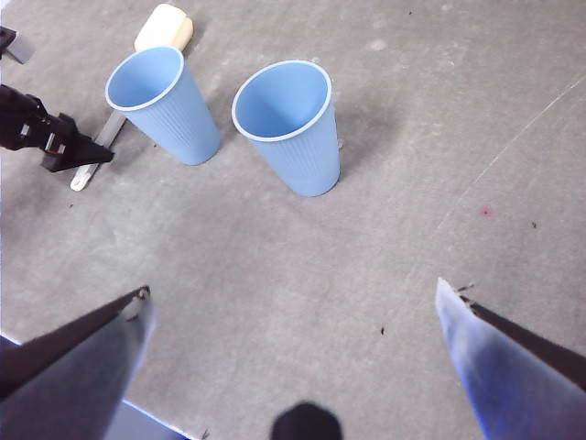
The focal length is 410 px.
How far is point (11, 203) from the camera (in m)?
0.53
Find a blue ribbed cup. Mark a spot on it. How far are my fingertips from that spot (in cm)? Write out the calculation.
Where the fingertips would meet: pixel (299, 298), depth: about 13.4 cm
Blue ribbed cup: pixel (151, 87), depth: about 43.1 cm
Ahead = object depth - fingertip depth = 43.1 - 13.4 = 29.7 cm
Right of the fingertips: about -15.4 cm
Down from the fingertips: about -16.2 cm
Total distance = sqrt(ahead^2 + right^2 + down^2) = sqrt(29.7^2 + (-15.4)^2 + (-16.2)^2) = 37.2 cm
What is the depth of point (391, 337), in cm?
32.4
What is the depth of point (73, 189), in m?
0.50
